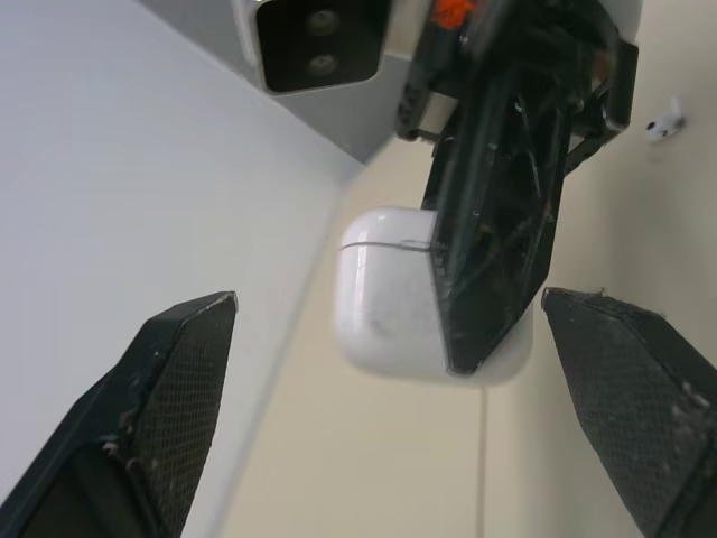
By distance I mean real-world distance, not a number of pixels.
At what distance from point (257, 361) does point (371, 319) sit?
557 millimetres

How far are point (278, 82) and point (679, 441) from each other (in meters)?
0.124

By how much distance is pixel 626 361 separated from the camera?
0.233 feet

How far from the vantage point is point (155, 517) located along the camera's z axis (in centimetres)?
6.3

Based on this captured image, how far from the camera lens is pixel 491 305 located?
0.308 ft

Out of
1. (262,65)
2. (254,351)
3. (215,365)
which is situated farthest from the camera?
(254,351)

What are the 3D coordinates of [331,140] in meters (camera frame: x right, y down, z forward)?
(-0.058, -0.258, 0.885)

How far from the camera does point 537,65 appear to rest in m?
0.102

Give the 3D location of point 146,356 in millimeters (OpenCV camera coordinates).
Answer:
(-33, 13, 67)

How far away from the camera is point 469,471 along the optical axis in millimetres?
248

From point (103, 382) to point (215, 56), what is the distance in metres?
0.873

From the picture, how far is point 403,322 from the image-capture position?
0.097 m

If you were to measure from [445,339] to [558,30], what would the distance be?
3.04 inches

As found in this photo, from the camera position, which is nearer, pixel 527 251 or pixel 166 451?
pixel 166 451

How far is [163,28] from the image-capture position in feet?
2.558

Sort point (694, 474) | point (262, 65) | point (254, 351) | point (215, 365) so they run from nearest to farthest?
point (694, 474), point (215, 365), point (262, 65), point (254, 351)

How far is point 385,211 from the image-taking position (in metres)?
0.117

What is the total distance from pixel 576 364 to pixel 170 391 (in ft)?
0.246

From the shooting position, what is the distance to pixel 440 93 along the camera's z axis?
0.118m

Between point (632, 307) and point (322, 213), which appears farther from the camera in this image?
point (322, 213)

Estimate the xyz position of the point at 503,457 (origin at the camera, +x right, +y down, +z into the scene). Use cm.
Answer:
(7.7, 10.1, 23.5)

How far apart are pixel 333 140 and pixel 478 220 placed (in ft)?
2.733

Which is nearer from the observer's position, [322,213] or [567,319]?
[567,319]
